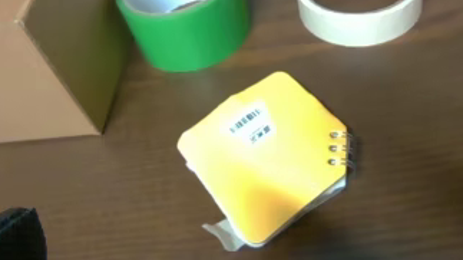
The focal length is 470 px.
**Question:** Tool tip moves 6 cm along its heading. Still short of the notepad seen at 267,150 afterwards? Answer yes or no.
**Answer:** yes

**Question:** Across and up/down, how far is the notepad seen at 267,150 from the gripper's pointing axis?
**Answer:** right: 0.3 cm; down: 7.2 cm

